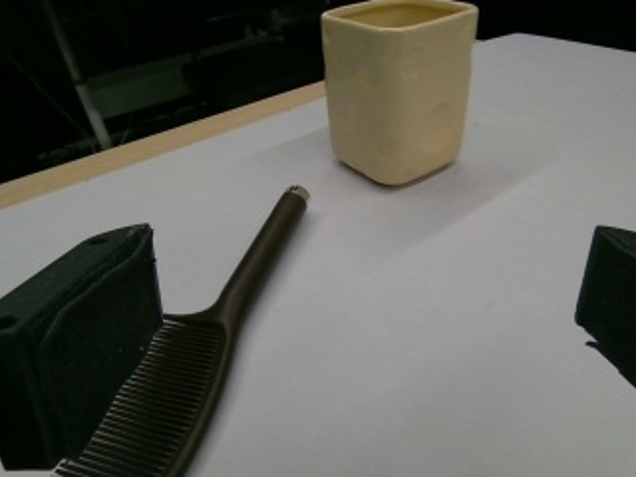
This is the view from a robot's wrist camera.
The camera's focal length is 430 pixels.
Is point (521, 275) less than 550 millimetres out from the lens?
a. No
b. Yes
b. Yes
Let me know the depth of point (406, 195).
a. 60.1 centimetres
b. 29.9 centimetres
b. 29.9 centimetres
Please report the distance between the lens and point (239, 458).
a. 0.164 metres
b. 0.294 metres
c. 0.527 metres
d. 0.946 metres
a. 0.164 metres
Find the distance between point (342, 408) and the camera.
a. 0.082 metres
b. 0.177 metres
b. 0.177 metres
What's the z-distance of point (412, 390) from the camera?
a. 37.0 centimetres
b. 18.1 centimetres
b. 18.1 centimetres
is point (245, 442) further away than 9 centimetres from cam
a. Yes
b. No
a. Yes
